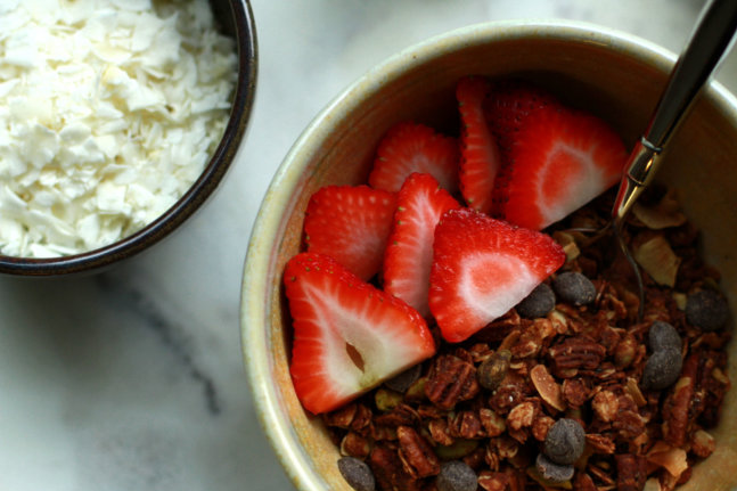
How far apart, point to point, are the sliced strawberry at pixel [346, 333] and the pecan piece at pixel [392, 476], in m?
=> approx 0.035 m
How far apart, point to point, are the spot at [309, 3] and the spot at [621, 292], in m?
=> approx 0.112 m
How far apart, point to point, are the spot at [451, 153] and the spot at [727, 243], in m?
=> approx 0.071 m
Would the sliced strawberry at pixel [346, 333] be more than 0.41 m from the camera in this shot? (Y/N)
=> N
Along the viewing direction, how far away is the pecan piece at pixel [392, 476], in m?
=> I'd estimate 0.275 m.
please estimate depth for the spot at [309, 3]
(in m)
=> Estimated at 0.313 m.
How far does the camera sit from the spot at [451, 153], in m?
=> 0.289 m.
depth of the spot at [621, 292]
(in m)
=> Somewhere near 0.287 m.
